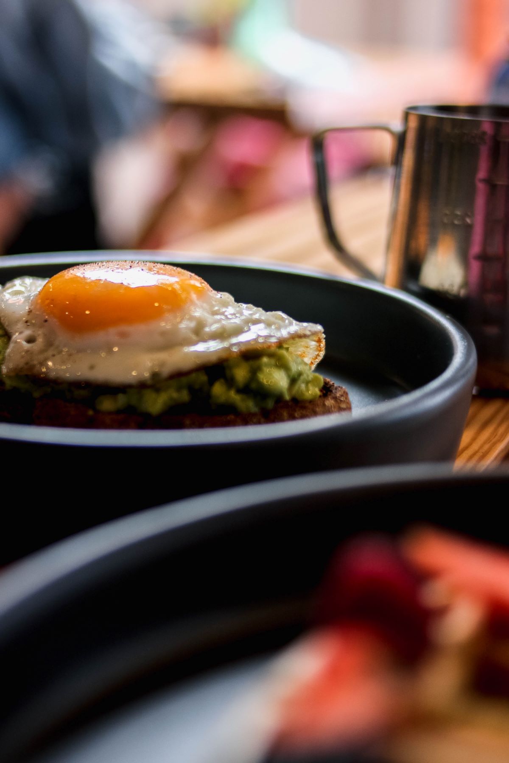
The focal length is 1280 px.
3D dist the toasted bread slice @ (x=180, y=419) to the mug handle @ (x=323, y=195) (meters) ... 0.17
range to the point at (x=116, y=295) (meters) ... 0.35
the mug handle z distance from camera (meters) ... 0.47
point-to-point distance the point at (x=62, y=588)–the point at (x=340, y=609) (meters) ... 0.05
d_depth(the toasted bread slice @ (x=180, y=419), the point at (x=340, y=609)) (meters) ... 0.12
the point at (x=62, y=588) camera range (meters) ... 0.21
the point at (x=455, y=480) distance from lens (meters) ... 0.23
